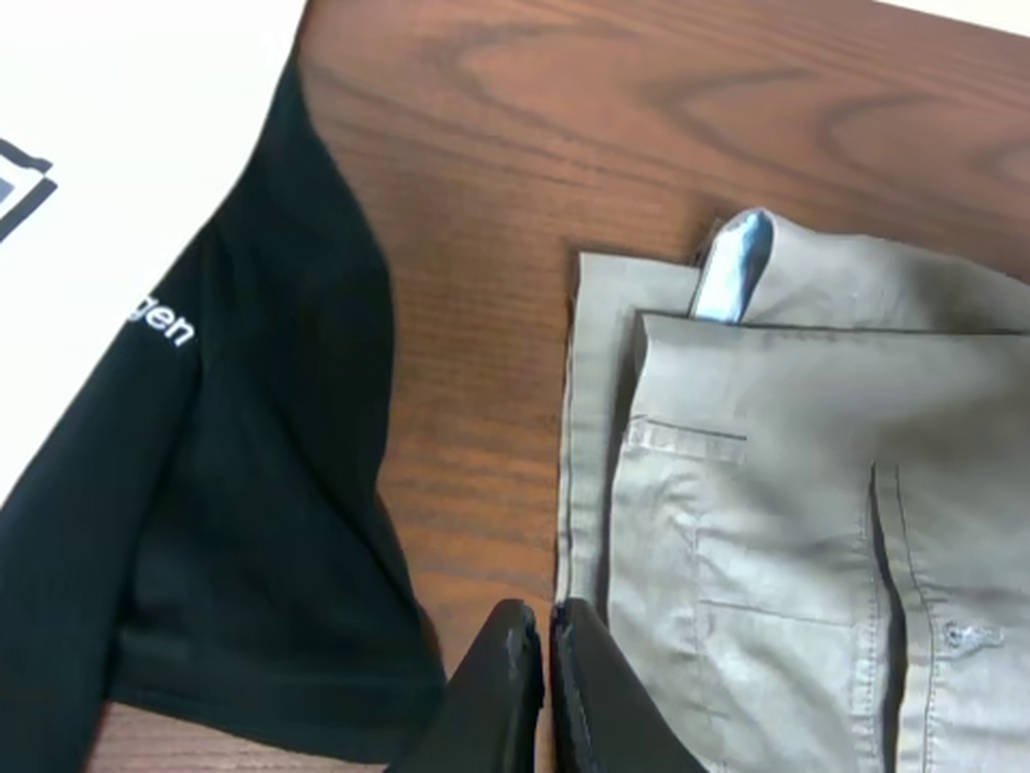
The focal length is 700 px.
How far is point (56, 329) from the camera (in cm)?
23.2
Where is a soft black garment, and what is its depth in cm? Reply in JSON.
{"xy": [265, 494], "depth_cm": 23.3}
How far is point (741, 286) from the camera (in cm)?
28.5
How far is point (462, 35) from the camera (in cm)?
33.1
